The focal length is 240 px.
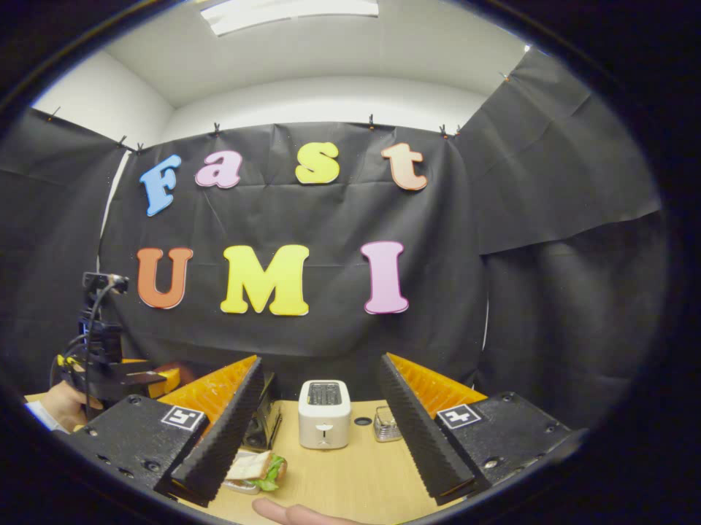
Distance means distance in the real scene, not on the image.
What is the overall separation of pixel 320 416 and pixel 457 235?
0.867m

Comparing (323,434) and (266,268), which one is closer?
(323,434)

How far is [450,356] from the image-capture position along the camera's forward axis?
0.822m

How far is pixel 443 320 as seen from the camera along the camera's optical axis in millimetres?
851

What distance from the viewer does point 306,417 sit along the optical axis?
43.9 centimetres

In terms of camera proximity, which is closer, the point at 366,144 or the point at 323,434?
the point at 323,434

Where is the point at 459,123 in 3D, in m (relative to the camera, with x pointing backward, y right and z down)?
(-1.046, 0.691, -0.919)

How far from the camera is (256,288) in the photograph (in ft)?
2.768

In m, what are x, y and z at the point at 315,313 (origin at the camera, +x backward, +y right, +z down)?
(-0.842, -0.127, 0.216)

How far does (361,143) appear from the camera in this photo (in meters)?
0.968

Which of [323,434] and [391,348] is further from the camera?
[391,348]

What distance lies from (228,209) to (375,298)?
0.729 metres

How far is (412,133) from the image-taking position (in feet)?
3.232

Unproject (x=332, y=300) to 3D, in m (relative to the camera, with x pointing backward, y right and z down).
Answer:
(-0.854, -0.064, 0.157)

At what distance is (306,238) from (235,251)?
0.970 ft

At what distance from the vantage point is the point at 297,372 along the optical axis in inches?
31.31

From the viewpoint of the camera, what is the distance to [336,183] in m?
0.921

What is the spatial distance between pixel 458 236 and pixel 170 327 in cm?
127.8

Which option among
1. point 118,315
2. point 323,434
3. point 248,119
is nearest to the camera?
point 323,434

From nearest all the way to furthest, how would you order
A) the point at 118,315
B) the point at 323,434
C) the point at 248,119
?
the point at 323,434, the point at 118,315, the point at 248,119

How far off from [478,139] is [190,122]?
1.677 m

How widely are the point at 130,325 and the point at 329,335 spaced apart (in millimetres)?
894

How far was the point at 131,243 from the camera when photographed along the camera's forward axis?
28.20 inches
